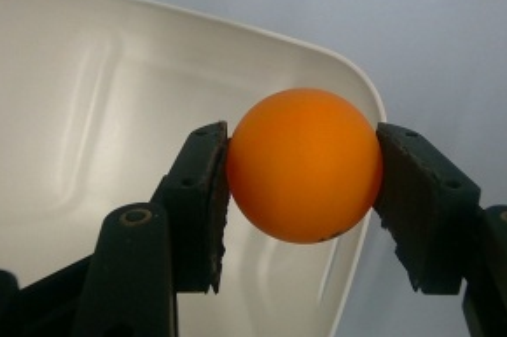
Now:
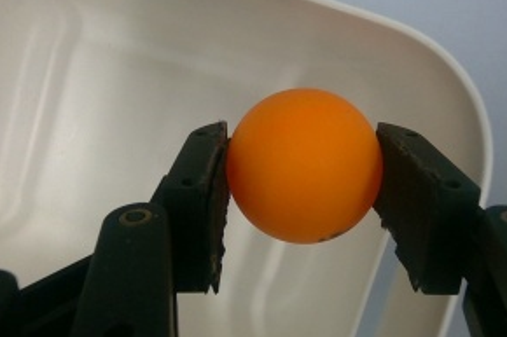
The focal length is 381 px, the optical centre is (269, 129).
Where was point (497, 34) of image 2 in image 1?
[451, 46]
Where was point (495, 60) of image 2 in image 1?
[450, 67]
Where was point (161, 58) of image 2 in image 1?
[184, 71]
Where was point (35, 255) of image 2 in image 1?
[86, 229]
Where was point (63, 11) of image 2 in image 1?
[109, 36]
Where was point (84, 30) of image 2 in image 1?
[125, 51]
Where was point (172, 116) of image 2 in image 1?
[193, 117]
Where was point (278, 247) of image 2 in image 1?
hidden
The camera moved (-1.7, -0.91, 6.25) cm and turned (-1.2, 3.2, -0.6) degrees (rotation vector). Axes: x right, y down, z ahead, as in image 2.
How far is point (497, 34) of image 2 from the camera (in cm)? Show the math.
Match in image 1: (451, 46)
Lens distortion: small
Corrected for the turn = (451, 46) rotated by (1.2, -3.2, 0.6) degrees = (427, 42)
Shift in x = 427 - 497 = -70 px
Pixels from centre = 427 - 269 = 158 px
Depth = (focal length * move right - pixels from centre * move ahead) / shift = (381 * (-1.7) - 158 * 6.25) / (-70) = (-647.7 - 987.5) / (-70) = -1635.2 / (-70) = 23.4 cm
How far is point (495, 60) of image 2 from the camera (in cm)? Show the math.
Match in image 1: (450, 67)
Lens distortion: small
Corrected for the turn = (450, 67) rotated by (1.2, -3.2, 0.6) degrees = (426, 62)
Shift in x = 426 - 495 = -69 px
Pixels from centre = 426 - 269 = 157 px
Depth = (focal length * move right - pixels from centre * move ahead) / shift = (381 * (-1.7) - 157 * 6.25) / (-69) = (-647.7 - 981.25) / (-69) = -1628.95 / (-69) = 23.6 cm
